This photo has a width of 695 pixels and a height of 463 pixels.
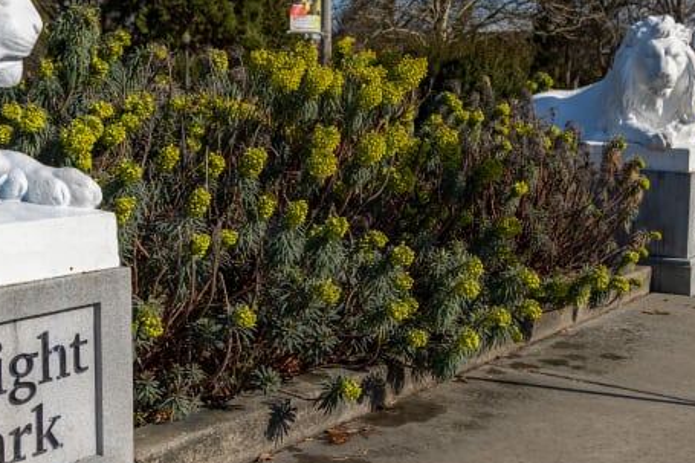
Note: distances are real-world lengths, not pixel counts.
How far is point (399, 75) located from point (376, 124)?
29 centimetres

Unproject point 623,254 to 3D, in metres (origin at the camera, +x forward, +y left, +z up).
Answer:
(6.95, -1.87, -0.16)

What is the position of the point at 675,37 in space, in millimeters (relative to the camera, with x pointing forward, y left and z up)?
(7881, -2515, 1489)

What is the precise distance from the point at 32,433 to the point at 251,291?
1.63 m

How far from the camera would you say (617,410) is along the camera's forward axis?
4.93 metres

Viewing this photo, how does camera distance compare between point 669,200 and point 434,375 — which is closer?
point 434,375

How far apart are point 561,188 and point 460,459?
2.98 meters

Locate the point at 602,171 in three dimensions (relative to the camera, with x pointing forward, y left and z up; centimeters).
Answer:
(711, -177, 41)

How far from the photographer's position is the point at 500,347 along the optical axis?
19.2 feet

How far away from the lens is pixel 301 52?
5266 millimetres

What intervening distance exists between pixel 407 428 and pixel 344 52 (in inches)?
81.9

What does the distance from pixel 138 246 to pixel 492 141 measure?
112 inches

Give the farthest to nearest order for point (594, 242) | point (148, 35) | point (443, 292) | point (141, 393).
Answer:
point (148, 35), point (594, 242), point (443, 292), point (141, 393)

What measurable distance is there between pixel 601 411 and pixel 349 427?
4.10ft

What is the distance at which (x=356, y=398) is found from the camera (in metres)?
4.40

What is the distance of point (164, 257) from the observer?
4.25 m

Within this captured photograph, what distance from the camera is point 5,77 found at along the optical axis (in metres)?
3.25

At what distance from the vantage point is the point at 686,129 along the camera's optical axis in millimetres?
8106

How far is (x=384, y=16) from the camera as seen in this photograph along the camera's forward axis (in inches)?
1030

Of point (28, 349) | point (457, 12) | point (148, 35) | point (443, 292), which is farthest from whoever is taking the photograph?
point (457, 12)

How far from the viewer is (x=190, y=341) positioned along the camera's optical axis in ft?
13.9

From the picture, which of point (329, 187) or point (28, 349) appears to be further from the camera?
point (329, 187)

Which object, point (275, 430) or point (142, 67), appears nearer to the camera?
point (275, 430)
